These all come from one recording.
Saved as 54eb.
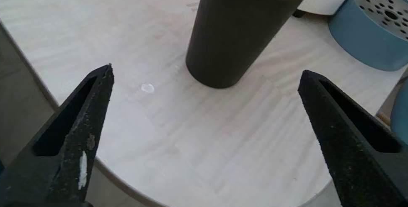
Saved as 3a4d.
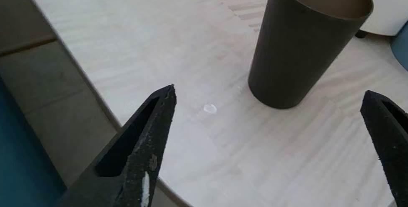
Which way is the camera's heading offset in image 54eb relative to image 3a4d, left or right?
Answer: right
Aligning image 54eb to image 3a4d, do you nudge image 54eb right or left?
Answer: right
